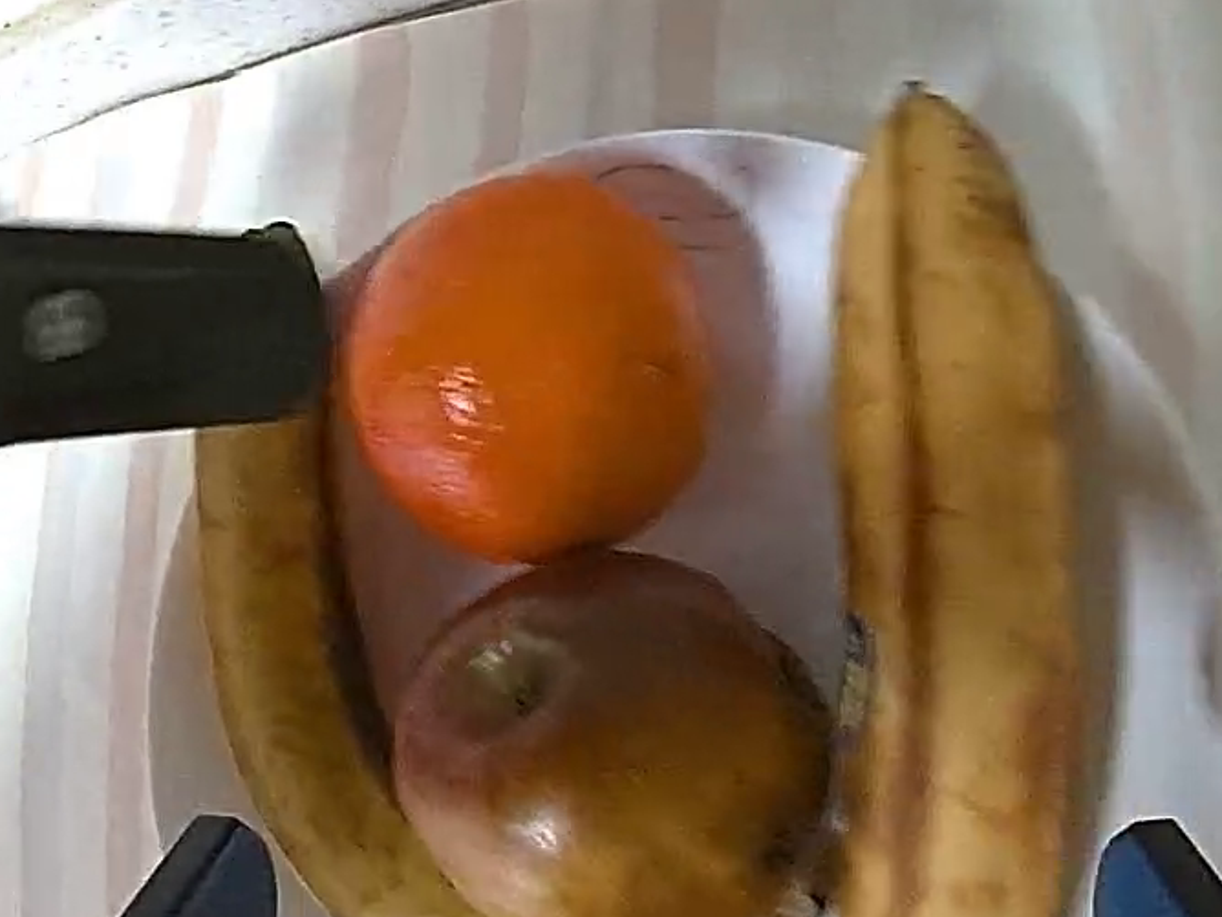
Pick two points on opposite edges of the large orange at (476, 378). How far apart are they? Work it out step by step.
Real span ≈ 6.0 cm
Opposite edges: (344, 408), (701, 329)
Apparent span = sqrt((701 - 344)^2 + (408 - 329)^2) = 366 px
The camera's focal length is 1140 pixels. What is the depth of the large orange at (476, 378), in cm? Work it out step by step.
Distance from the camera = focal length * real span / apparent span = 1140 * 6.0 / 366 = 18.7 cm
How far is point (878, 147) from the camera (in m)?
0.160
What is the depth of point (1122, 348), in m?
0.163
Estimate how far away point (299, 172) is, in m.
0.269
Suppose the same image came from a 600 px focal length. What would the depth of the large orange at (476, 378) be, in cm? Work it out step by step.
Distance from the camera = focal length * real span / apparent span = 600 * 6.0 / 366 = 9.8 cm
